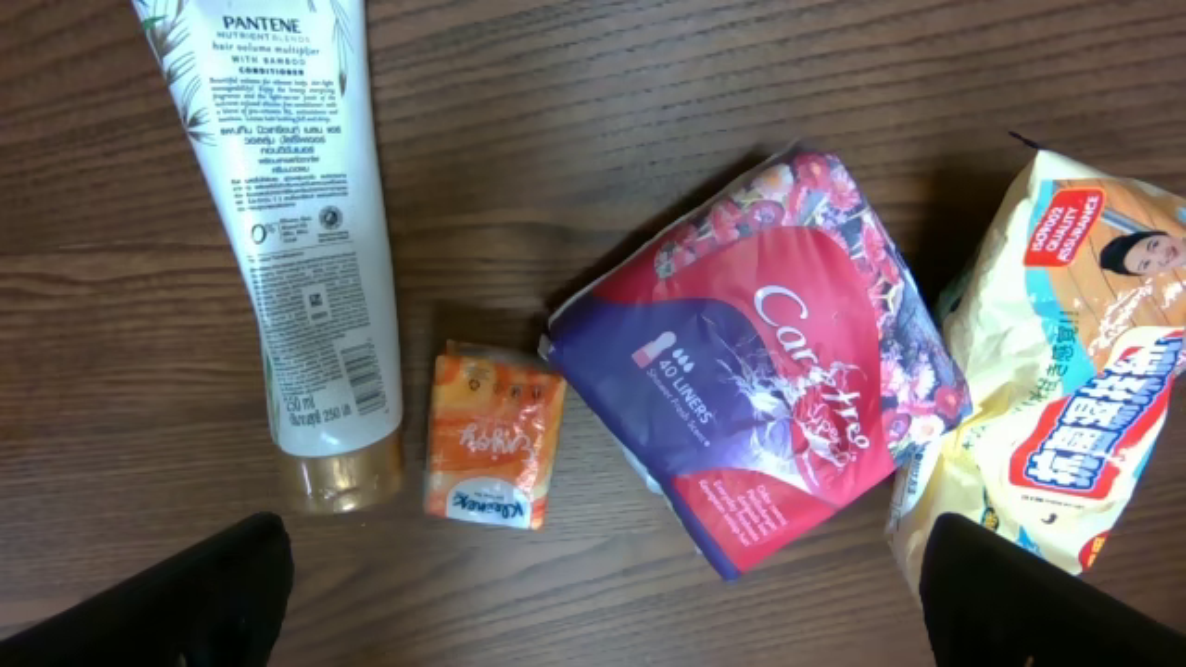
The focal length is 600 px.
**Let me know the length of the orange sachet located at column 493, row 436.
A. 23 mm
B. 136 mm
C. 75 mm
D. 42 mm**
C. 75 mm

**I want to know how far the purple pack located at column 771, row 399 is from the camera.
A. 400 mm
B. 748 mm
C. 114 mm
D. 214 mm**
D. 214 mm

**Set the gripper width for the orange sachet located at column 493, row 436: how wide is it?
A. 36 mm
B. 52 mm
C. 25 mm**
B. 52 mm

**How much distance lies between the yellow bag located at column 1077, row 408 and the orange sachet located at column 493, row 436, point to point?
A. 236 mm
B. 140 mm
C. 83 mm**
A. 236 mm

